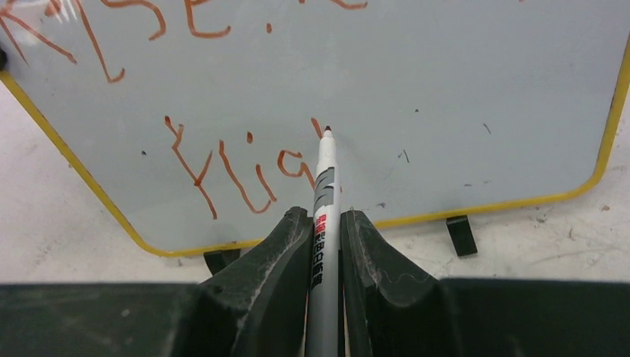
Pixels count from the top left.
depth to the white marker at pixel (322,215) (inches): 5.4
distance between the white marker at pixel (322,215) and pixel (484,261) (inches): 6.2
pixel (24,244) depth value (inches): 13.5
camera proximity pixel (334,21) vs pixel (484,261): pixel (334,21)
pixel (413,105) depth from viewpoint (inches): 7.7
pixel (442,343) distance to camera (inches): 1.2
